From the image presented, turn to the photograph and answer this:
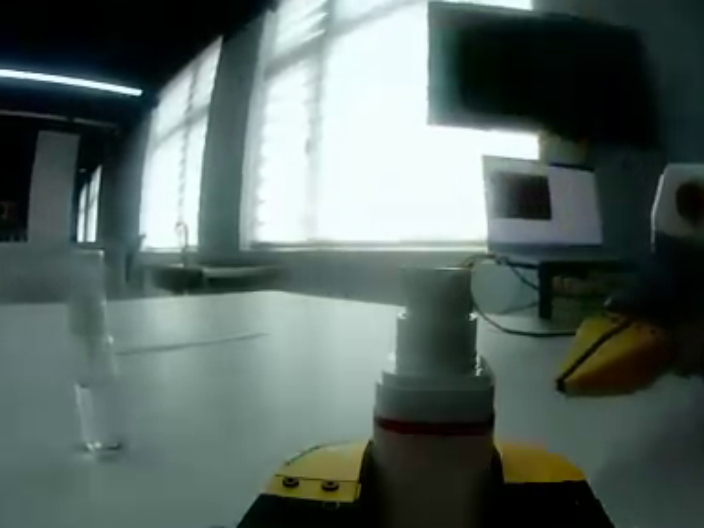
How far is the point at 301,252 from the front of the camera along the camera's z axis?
187.2cm

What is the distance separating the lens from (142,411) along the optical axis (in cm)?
25.8

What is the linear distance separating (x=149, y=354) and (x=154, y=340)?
9.3 centimetres

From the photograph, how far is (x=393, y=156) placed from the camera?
5.159ft

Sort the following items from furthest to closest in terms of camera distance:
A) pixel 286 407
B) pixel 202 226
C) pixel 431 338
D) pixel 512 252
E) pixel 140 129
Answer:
1. pixel 140 129
2. pixel 202 226
3. pixel 512 252
4. pixel 286 407
5. pixel 431 338

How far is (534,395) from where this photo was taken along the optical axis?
29.4 cm

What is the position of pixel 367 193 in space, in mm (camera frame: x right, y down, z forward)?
(64, -306, 1670)

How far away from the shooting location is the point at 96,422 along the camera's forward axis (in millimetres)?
225

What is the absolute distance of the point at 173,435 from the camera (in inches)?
8.85

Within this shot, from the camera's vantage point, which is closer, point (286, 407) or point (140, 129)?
point (286, 407)

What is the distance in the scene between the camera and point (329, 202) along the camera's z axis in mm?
1833

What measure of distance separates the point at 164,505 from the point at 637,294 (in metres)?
0.273

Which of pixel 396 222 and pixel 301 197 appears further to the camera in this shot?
pixel 301 197

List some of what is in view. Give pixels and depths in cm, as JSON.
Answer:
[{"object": "pump bottle", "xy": [429, 475], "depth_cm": 7.9}]

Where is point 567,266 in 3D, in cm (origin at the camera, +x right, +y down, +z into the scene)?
(41.5, 0.3, 67.2)

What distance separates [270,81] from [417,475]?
100.77 inches

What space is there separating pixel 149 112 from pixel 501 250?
4353 mm

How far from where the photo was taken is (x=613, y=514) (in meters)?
0.118
